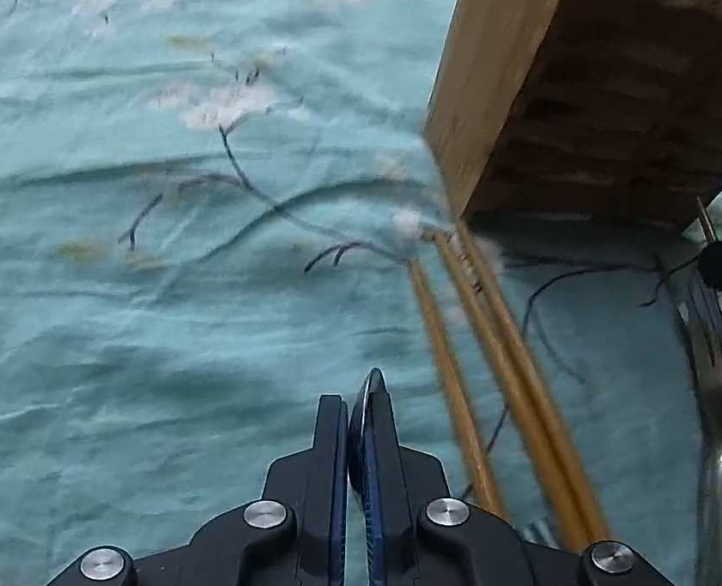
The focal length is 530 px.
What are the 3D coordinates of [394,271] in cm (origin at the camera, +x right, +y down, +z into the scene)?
(1.2, -0.8, 19.1)

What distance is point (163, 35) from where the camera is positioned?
248mm

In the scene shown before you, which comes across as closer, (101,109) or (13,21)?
(101,109)

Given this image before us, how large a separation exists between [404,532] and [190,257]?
5.22 inches

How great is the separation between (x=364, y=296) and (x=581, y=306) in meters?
0.088

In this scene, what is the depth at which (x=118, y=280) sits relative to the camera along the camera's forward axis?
16.7cm

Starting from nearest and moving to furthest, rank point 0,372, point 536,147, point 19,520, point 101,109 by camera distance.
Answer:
point 19,520
point 0,372
point 536,147
point 101,109

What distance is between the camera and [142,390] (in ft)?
0.490

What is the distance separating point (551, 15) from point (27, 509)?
208 millimetres

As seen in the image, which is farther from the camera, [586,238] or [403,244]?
[586,238]

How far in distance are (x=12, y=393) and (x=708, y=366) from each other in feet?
0.842

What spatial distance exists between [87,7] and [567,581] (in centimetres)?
34.6

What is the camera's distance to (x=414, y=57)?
276 mm

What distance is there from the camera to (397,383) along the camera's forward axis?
0.549ft

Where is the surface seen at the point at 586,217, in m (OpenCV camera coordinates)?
(0.101, -0.033, 0.222)

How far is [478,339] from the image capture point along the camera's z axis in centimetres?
18.1

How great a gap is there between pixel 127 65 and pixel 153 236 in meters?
0.113

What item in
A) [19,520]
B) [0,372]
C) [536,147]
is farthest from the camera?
[536,147]

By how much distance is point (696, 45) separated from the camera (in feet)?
0.466

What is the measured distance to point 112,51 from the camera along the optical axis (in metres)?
0.235

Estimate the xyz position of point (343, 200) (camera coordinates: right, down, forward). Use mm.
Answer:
(-7, -36, 204)

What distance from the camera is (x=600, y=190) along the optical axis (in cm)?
20.5

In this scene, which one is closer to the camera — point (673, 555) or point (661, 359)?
point (673, 555)
